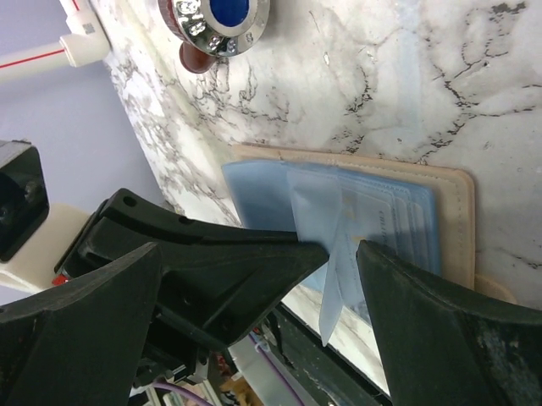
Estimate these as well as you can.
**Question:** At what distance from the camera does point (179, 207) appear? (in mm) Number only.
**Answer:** 534

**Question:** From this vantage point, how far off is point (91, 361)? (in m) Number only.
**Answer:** 0.09

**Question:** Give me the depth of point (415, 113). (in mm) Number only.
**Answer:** 109

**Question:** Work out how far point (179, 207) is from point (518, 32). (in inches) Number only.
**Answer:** 20

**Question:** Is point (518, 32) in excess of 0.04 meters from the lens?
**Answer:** Yes

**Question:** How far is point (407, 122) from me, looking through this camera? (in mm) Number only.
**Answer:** 113

